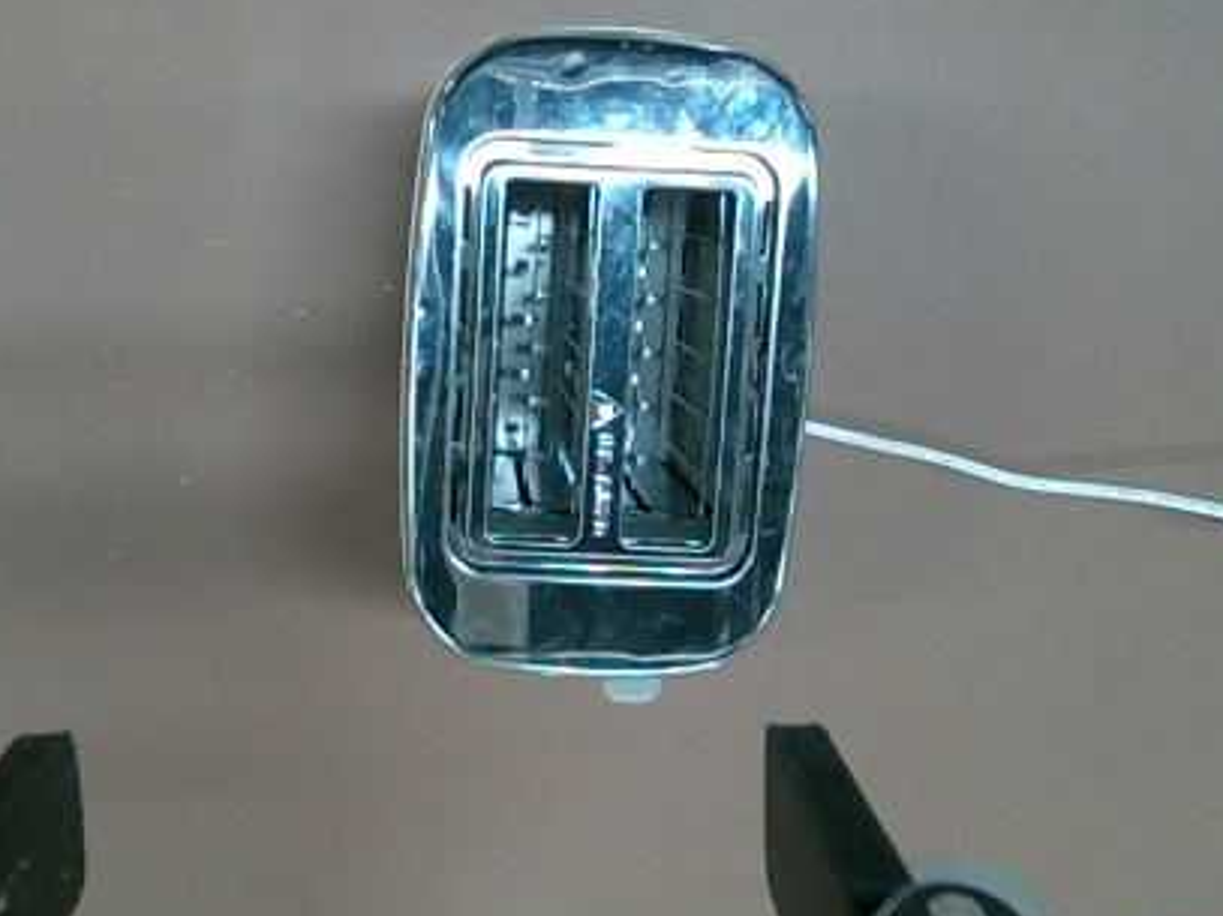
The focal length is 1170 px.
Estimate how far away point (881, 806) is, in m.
0.657
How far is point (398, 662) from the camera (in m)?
0.640
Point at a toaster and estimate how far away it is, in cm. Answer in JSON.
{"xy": [614, 388], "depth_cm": 45.1}
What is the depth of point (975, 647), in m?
0.648
